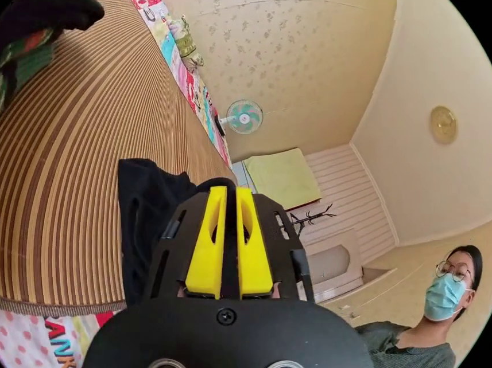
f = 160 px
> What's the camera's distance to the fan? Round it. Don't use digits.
One hundred sixty-six centimetres.
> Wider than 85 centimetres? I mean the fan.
No.
